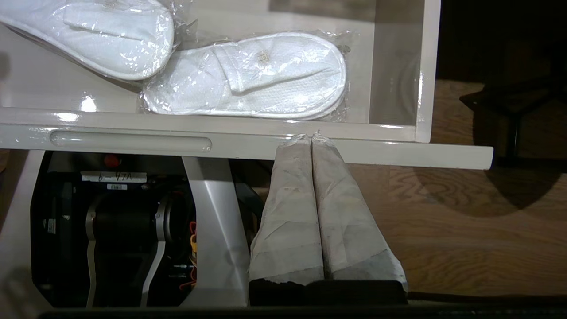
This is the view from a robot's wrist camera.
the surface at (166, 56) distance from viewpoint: 355 millimetres.
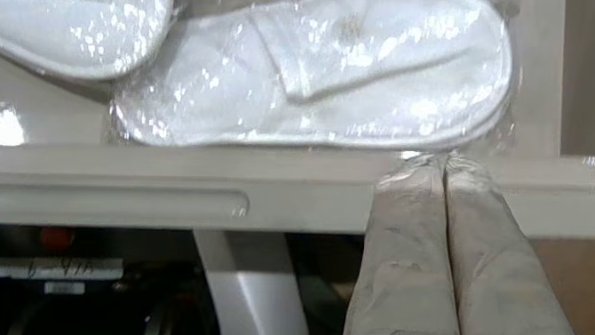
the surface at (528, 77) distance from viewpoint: 388 millimetres.
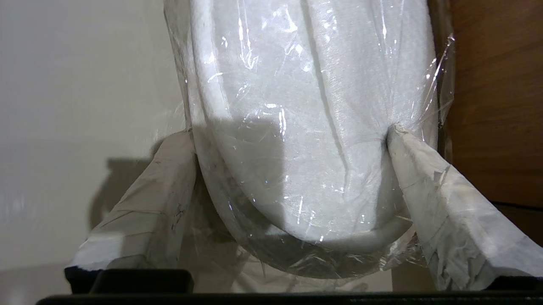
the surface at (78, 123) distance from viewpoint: 153 millimetres.
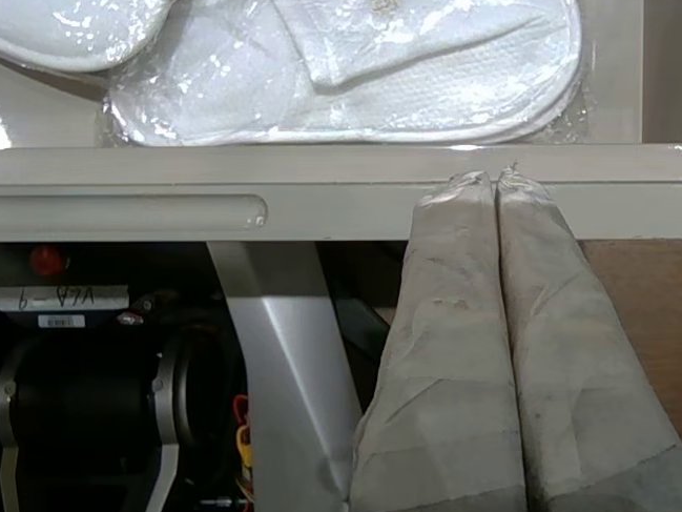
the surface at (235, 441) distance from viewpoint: 639 millimetres.
